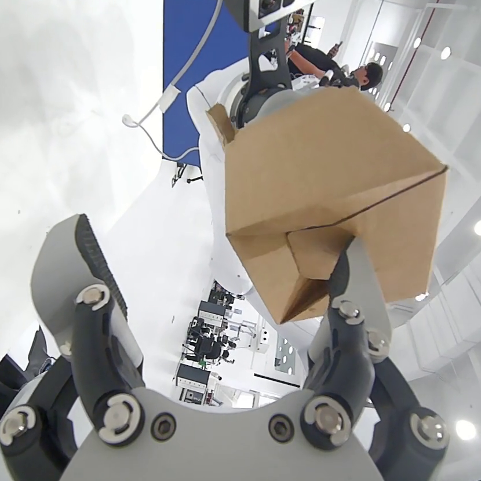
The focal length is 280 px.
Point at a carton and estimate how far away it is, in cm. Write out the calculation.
Pixel: (324, 176)
Edge pixels: (225, 220), (446, 178)
Apparent size = sqrt((446 - 225)**2 + (220 - 178)**2) = 225 px
Actual size ~ 8.3 cm
Depth = focal length * actual size / apparent size = 280 * 8.3 / 225 = 10.3 cm
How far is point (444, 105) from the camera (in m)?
4.736
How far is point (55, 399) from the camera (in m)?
0.076
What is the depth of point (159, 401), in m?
0.063
